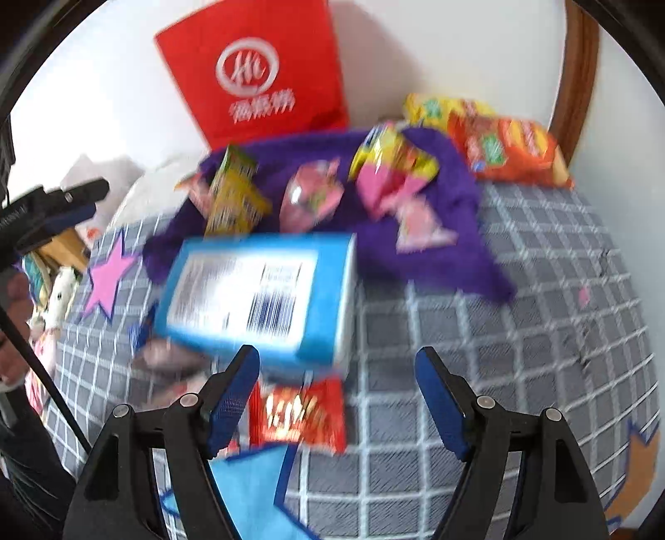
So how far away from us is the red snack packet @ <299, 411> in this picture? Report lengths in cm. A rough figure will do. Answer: The depth is 16 cm.
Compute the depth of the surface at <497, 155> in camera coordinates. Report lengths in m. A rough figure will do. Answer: Its depth is about 0.24 m.
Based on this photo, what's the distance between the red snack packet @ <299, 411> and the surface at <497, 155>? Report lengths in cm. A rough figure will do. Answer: Close to 34 cm.
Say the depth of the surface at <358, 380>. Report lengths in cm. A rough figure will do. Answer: 18 cm.
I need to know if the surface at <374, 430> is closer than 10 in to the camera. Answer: yes
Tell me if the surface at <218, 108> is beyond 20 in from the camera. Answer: no
